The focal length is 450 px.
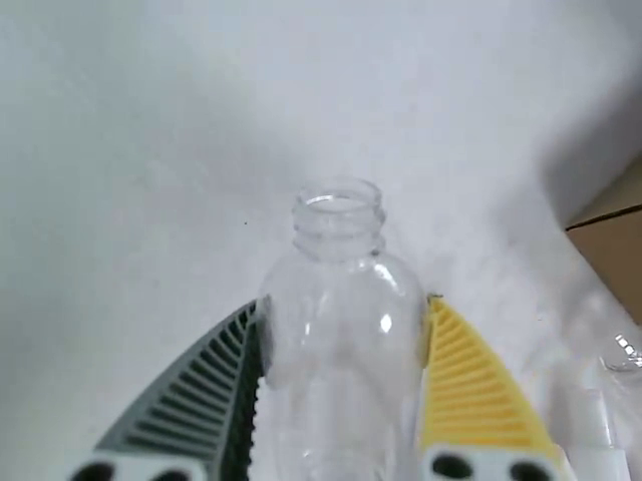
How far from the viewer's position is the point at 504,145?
9.61 inches

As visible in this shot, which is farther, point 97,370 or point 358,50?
point 358,50

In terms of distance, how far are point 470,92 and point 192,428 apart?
0.228m

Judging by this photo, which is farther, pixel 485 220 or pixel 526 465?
pixel 485 220

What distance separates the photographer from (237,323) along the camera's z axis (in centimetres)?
11.8

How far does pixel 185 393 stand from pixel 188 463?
0.017 meters

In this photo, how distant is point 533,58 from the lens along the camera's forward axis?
264mm

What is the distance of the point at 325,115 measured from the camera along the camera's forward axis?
0.230 m

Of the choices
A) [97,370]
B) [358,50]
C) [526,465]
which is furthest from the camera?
[358,50]

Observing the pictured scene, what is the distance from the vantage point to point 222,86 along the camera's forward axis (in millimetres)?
224

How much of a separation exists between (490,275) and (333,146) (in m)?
0.100

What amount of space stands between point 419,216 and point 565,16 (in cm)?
16.9

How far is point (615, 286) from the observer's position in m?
0.229

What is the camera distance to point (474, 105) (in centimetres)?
24.8

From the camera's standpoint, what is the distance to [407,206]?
225 millimetres

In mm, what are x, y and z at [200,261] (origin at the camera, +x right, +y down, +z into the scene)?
(-54, 8, 200)

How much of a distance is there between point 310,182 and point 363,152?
3.3cm

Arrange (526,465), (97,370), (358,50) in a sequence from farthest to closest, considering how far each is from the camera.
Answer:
(358,50) → (97,370) → (526,465)

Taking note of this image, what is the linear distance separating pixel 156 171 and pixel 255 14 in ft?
0.333

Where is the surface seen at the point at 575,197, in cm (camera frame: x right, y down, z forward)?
(13.5, -2.4, 24.2)

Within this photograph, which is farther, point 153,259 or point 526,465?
point 153,259

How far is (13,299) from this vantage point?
0.606 ft

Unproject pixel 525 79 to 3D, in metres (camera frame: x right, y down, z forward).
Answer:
(0.115, -0.093, 0.259)
